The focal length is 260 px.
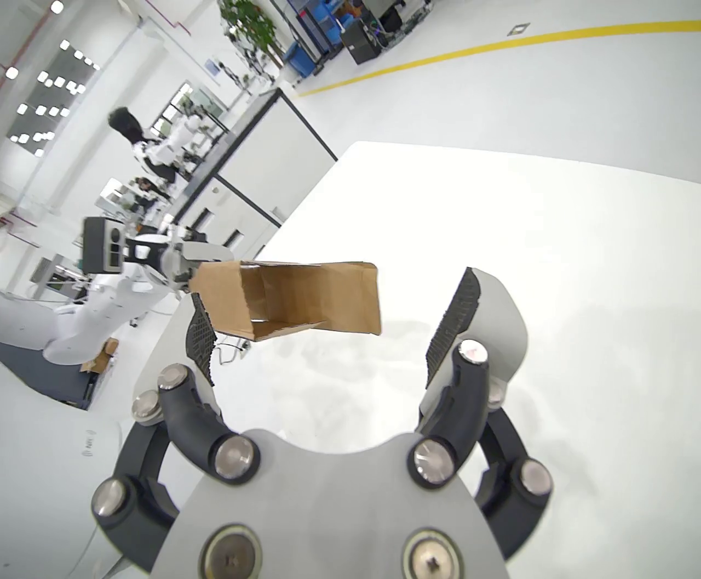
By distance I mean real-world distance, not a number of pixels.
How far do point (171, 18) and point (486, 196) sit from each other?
24.780 ft

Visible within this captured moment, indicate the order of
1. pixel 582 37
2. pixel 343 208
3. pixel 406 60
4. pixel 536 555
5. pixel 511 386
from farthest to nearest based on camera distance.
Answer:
pixel 406 60, pixel 582 37, pixel 343 208, pixel 511 386, pixel 536 555

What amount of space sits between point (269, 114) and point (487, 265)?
882 mm

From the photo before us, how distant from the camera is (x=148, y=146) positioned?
1.839 meters

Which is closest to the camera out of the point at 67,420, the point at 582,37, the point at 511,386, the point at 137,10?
the point at 511,386

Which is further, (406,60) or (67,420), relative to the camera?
(406,60)

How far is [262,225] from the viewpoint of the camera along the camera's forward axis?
1.067m

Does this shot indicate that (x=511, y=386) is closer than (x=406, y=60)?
Yes

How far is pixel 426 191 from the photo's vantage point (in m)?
0.497

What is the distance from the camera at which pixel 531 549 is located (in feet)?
0.651

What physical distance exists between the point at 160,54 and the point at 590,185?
783.5 cm

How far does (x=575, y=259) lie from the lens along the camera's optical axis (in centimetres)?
28.5

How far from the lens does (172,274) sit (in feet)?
1.148

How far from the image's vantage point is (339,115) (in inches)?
119.06

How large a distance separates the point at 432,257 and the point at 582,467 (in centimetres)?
29.8

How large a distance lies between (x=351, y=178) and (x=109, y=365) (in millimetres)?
4486

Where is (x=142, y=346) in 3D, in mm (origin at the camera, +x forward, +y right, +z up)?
(3053, -2309, -754)

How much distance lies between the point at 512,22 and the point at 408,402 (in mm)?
2715

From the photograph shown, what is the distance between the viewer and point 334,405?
400 mm

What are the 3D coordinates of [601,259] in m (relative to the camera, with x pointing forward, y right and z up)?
(0.267, 0.290, 0.025)

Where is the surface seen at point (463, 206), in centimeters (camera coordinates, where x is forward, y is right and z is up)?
(42.5, 20.5, 12.4)

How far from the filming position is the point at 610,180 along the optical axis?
29.1 centimetres

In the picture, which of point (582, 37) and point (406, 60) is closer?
point (582, 37)
